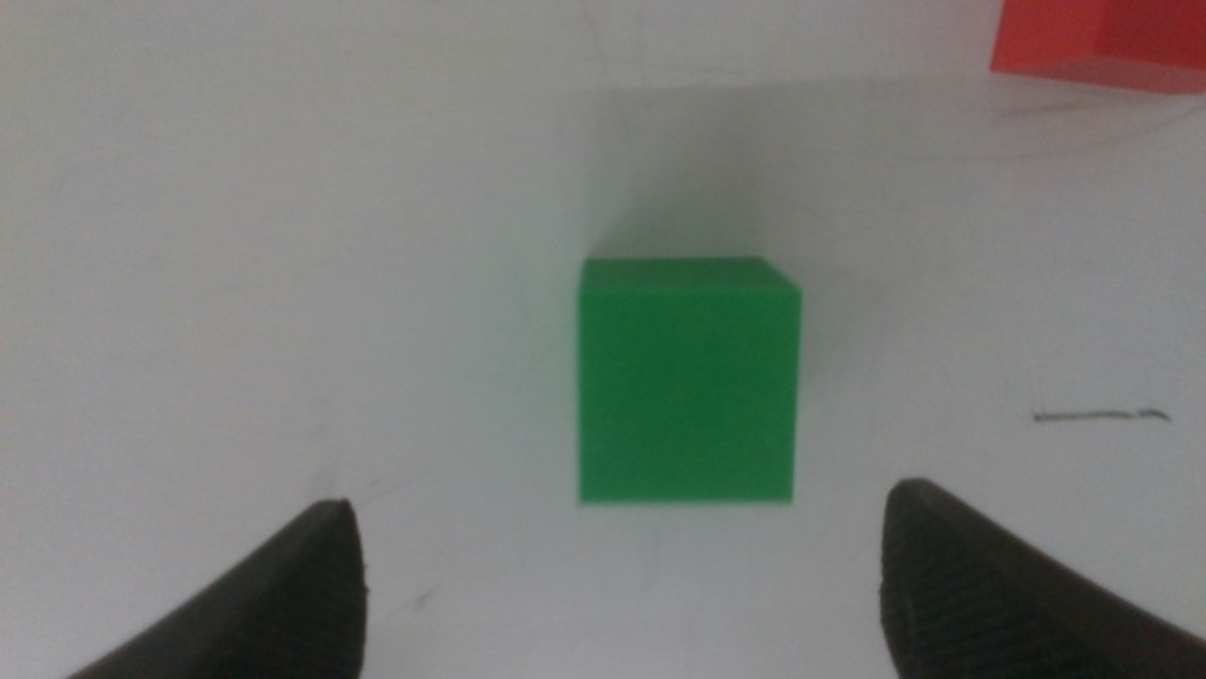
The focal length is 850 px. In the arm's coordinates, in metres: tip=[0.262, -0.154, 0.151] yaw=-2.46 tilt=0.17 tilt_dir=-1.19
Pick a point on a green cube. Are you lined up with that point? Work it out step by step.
Green cube: pixel (686, 381)
Where the gripper would land: (606, 417)
Error right in the picture ≈ 0.018 m
Error up in the picture ≈ 0.009 m
Picture right, in the arm's axes = (cos(yaw), sin(yaw)) = (cos(-2.46), sin(-2.46)) = (-0.777, -0.630)
Picture up, in the arm's axes = (-sin(yaw), cos(yaw)) = (0.630, -0.777)
Move = error right * picture right + error up * picture up = 0.018 * (-0.777, -0.630) + 0.009 * (0.630, -0.777) = (-0.008, -0.018) m
Goal = tip + move = (0.262, -0.154) + (-0.008, -0.018) = (0.254, -0.172) m
Length of the move = sqrt((-0.008)^2 + (-0.018)^2) = 0.01970 m
Lined up (within 0.02 m)? 0.01970 < 0.02, so yes
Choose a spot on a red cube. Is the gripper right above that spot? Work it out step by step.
Red cube: pixel (1112, 36)
Where the gripper would land: (606, 417)
Error right in the picture ≈ 0.107 m
Error up in the picture ≈ 0.078 m
Picture right, in the arm's axes = (cos(yaw), sin(yaw)) = (cos(-2.46), sin(-2.46)) = (-0.777, -0.630)
Picture up, in the arm's axes = (-sin(yaw), cos(yaw)) = (0.630, -0.777)
Move = error right * picture right + error up * picture up = 0.107 * (-0.777, -0.630) + 0.078 * (0.630, -0.777) = (-0.034, -0.128) m
Goal = tip + move = (0.262, -0.154) + (-0.034, -0.128) = (0.228, -0.282) m
Length of the move = sqrt((-0.034)^2 + (-0.128)^2) = 0.132 m
Lined up (within 0.02 m)? 0.132 >= 0.02, so no
